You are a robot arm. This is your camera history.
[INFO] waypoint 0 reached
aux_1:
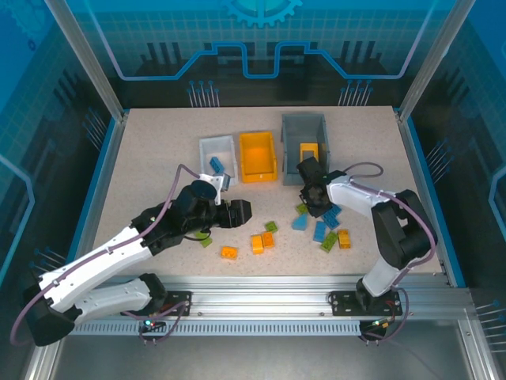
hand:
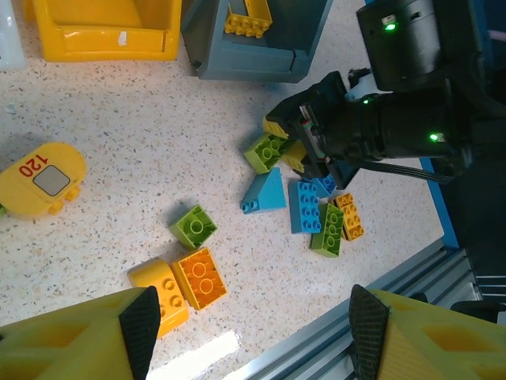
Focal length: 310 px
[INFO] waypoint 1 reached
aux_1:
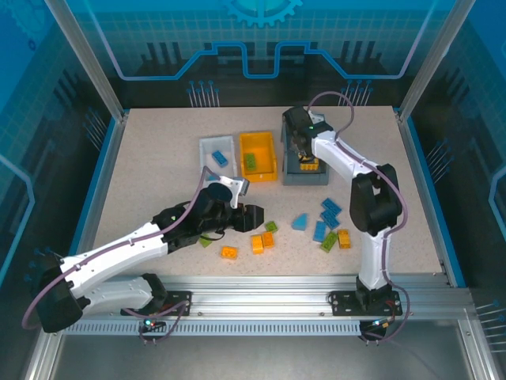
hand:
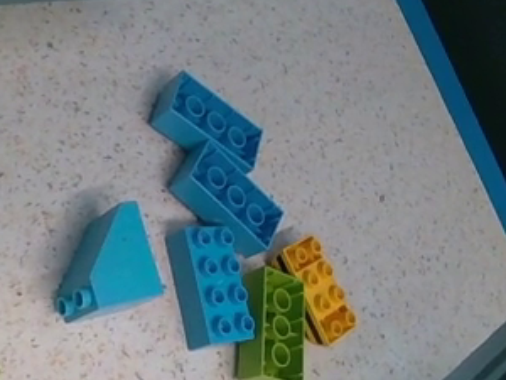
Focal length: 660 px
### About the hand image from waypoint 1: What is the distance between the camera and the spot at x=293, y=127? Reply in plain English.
Roughly 477 mm.

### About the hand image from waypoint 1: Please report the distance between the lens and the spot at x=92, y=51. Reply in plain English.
It's about 374 mm away.

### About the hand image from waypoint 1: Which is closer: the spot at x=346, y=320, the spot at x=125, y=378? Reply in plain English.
It's the spot at x=125, y=378.

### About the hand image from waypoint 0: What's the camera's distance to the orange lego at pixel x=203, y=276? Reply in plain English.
Somewhere near 286 mm.

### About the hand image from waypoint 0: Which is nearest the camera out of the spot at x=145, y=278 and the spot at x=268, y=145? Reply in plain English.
The spot at x=145, y=278.

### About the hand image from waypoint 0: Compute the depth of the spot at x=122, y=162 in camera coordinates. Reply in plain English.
Roughly 293 mm from the viewpoint.

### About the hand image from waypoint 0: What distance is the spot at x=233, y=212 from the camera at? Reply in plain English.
It's 350 mm away.

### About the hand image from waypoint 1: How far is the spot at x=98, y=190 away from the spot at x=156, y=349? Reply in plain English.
Roughly 88 mm in a straight line.

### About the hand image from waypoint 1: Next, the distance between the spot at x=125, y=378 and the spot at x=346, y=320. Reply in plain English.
About 150 mm apart.

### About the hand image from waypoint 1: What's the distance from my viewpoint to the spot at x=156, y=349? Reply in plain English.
Close to 328 mm.

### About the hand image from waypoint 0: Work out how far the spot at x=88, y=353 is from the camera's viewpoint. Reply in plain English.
It's 56 mm away.

